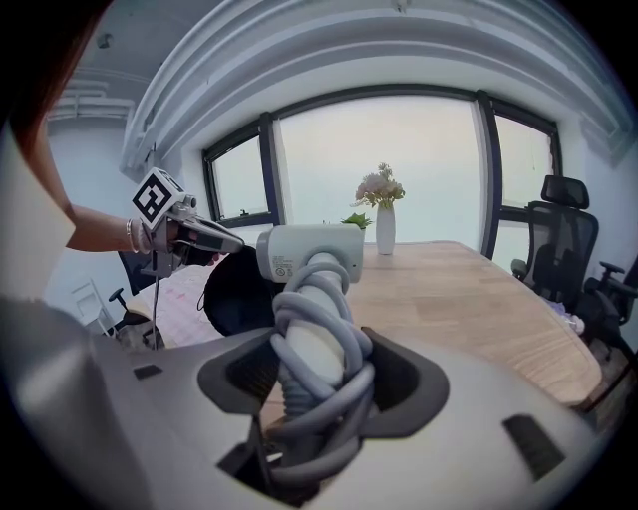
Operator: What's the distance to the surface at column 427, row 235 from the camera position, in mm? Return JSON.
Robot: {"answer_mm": 989}
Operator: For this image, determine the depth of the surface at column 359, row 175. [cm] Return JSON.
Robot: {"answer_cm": 101.0}
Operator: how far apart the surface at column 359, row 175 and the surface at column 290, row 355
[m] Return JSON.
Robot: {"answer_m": 1.169}
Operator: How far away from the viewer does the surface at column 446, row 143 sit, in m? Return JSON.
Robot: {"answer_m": 0.727}
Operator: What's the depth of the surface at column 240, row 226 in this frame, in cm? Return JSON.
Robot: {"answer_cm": 147.7}
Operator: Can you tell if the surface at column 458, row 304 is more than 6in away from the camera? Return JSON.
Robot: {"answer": true}
